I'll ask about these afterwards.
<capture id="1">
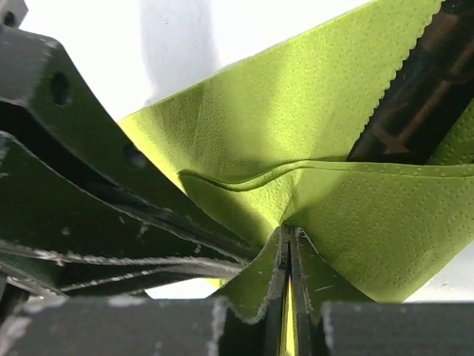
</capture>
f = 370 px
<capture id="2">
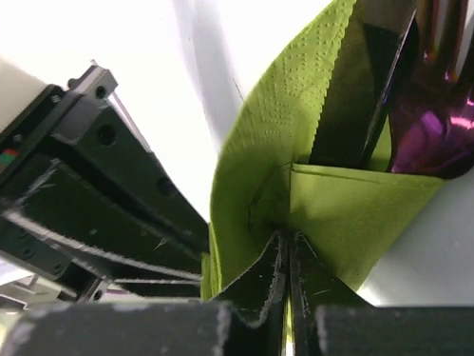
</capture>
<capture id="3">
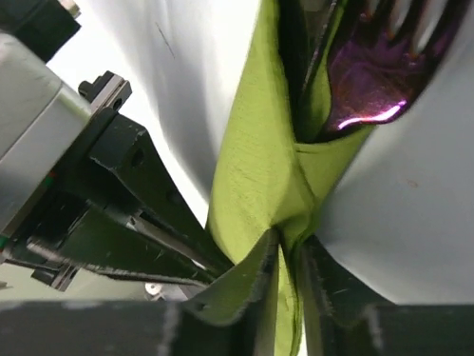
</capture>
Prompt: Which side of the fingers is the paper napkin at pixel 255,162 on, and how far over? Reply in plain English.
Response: For the paper napkin at pixel 255,162: 1.2 centimeters to the left.

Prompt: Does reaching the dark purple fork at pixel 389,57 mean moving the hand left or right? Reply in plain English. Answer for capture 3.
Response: Going by the photo, right.

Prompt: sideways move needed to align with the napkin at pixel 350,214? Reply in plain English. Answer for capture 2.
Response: For the napkin at pixel 350,214: 1.9 centimeters to the right.

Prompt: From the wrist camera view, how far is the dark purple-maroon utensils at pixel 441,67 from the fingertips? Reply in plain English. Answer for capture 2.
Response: The dark purple-maroon utensils at pixel 441,67 is 9.3 centimeters away.

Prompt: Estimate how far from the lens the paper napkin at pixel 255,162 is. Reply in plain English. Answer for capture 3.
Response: It's about 12.9 centimeters away.

